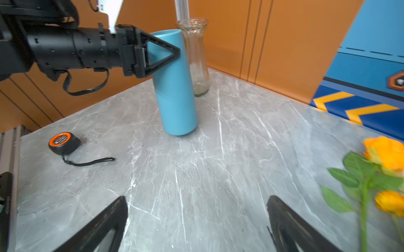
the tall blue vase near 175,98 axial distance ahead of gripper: 24 cm
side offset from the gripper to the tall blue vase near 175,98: 5 cm left
